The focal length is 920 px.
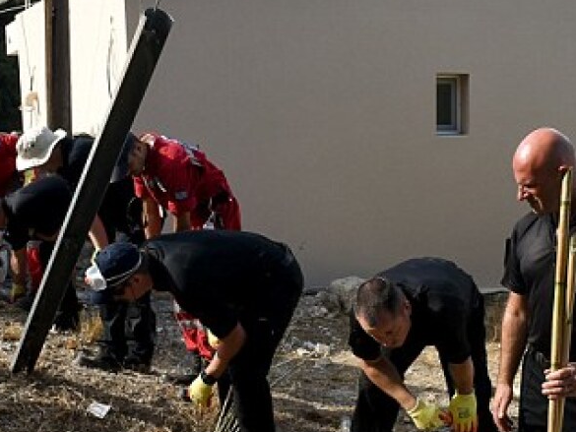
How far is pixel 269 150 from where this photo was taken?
30.7ft

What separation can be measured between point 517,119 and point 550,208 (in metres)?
7.42

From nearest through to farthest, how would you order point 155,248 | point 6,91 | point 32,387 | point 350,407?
point 155,248 → point 32,387 → point 350,407 → point 6,91

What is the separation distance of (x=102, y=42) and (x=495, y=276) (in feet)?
16.5

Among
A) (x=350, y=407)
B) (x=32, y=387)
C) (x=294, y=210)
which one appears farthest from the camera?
(x=294, y=210)

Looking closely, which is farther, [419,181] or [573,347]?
[419,181]

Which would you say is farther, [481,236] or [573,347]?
[481,236]

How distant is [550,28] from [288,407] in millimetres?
6531

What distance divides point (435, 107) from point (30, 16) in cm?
555

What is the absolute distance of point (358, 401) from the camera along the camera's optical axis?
160 inches

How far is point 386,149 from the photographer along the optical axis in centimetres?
983

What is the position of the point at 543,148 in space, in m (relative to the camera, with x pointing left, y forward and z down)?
(-0.87, 3.11, -0.23)

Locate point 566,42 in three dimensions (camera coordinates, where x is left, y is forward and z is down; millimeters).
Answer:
(-3210, 10500, -1999)

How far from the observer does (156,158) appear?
18.2 ft

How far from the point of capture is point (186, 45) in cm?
898

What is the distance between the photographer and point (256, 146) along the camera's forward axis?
9305 millimetres

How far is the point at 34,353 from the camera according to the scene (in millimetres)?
5067

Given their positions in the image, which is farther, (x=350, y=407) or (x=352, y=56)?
(x=352, y=56)

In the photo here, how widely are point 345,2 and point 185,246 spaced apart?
239 inches

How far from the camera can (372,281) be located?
3.53 meters

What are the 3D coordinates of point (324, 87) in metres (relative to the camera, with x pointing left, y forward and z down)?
(-0.38, 9.53, -1.33)

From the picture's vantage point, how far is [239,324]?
402 centimetres

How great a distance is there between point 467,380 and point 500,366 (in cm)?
16
